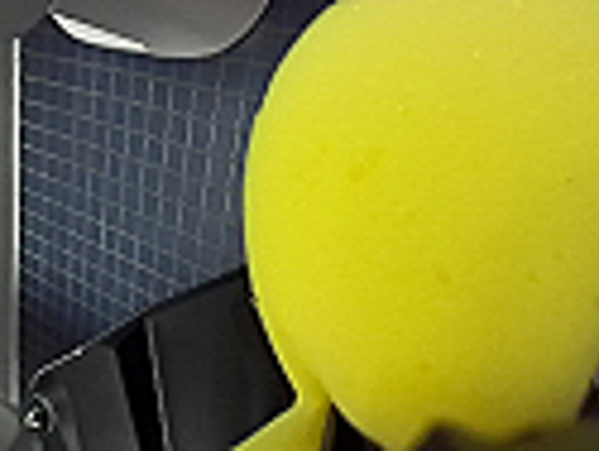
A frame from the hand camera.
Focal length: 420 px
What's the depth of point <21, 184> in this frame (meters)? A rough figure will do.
about 1.06 m
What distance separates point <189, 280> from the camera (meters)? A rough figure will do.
about 0.82 m
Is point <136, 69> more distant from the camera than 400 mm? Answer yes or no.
yes
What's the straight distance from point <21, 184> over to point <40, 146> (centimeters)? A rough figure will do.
about 13 cm
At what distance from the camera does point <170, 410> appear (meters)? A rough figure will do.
about 0.51 m
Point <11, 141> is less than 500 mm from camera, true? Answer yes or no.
no
